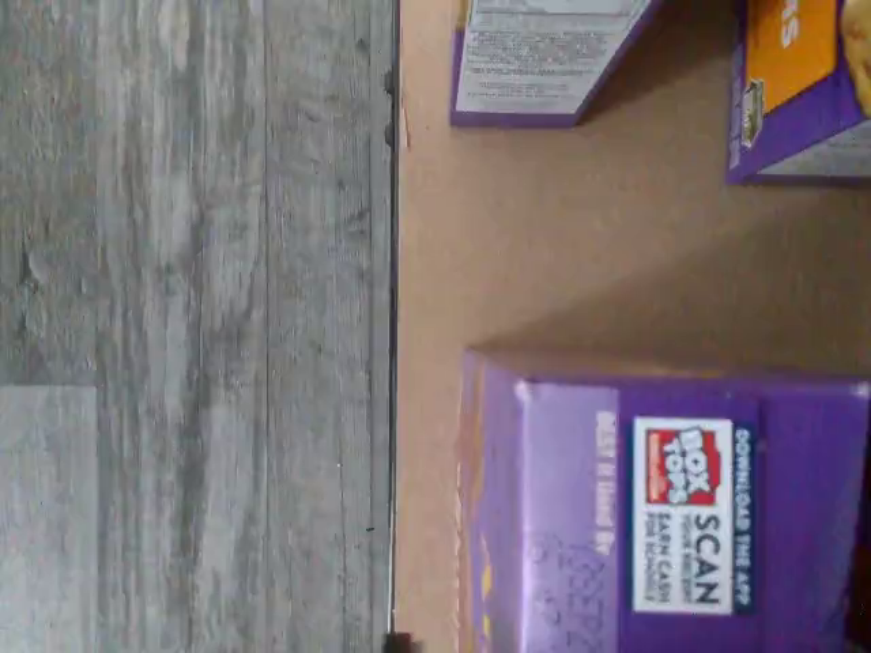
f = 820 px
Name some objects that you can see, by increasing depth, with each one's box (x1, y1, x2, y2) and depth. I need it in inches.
1. purple cardboard box: [457, 354, 871, 653]; 4.2 in
2. purple cardboard box: [450, 0, 661, 127]; 9.1 in
3. purple cardboard box: [727, 0, 871, 182]; 9.7 in

